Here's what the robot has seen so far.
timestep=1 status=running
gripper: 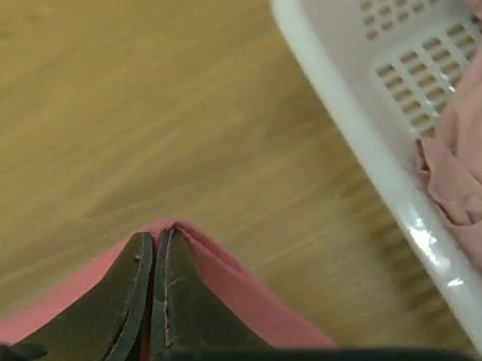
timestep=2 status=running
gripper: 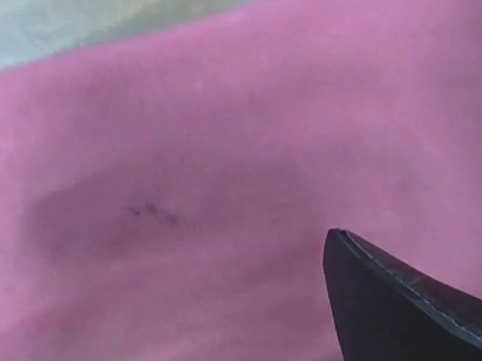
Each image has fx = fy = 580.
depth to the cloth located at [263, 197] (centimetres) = 17
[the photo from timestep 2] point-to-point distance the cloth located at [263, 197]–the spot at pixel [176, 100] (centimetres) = 4
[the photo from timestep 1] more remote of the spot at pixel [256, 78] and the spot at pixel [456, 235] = spot at pixel [256, 78]
